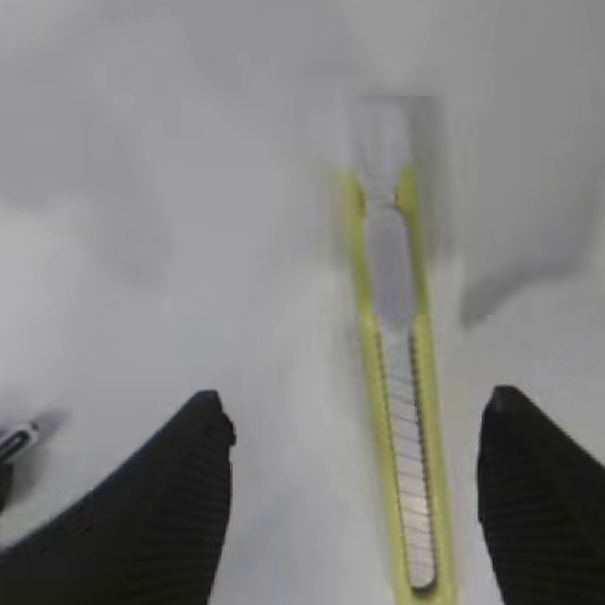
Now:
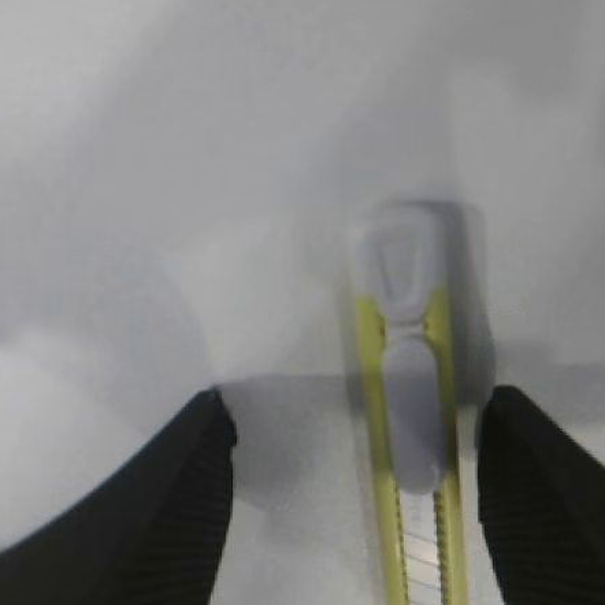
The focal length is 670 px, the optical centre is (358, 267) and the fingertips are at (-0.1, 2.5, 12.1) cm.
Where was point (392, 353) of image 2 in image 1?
[370, 220]
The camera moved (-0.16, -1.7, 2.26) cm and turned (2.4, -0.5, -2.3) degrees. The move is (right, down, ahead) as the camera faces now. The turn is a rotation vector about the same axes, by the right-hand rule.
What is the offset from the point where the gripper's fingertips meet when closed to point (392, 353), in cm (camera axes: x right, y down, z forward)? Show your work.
Same point in image 1: (370, 220)
Lens distortion: small
Corrected for the turn = (370, 220) rotated by (-2.4, 0.5, 2.3) degrees = (377, 249)
Shift in y = 249 - 353 = -104 px
Pixels from centre = 249 - 267 = -18 px
Depth = (focal length × move down - pixels from centre × move ahead) / shift = (670 × (-1.7) - (-18) × 2.26) / (-104) = (-1139 - (-40.68)) / (-104) = -1098.32 / (-104) = 10.6 cm
Right of the camera = (x - centre x) × depth / focal length = (392 - 358) × 10.6 / 670 = 0.5 cm
Down from the camera = (y - centre y) × depth / focal length = (353 - 267) × 10.6 / 670 = 1.4 cm
Offset = (right, down, depth) - fingertips = (0.5, 1.4, 10.6) - (-0.1, 2.5, 12.1) = (0.6, -1.1, -1.5) cm
Between the fingers? maybe
